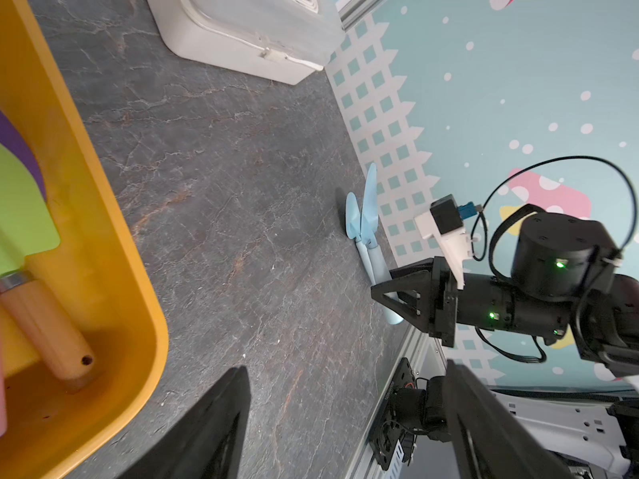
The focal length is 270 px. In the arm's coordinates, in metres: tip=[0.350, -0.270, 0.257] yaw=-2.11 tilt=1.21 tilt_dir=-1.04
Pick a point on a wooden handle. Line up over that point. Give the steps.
Wooden handle: pixel (31, 303)
Where the gripper would land: (154, 386)
Offset right in the picture ≈ -0.074 m
Offset up in the picture ≈ 0.046 m
Picture right, in the arm's axes = (cos(yaw), sin(yaw)) = (cos(-2.11), sin(-2.11)) = (-0.513, -0.858)
Picture up, in the arm's axes = (-sin(yaw), cos(yaw)) = (0.858, -0.513)
Move = offset right · picture right + offset up · picture up = -0.074 · (-0.513, -0.858) + 0.046 · (0.858, -0.513) = (0.077, 0.040) m
Target = tip + move = (0.350, -0.270) + (0.077, 0.040) = (0.427, -0.230) m
Length of the move = √(0.077² + 0.040²) = 0.087 m
Lined up before moving (within 0.02 m)? 0.087 ≥ 0.02, so no
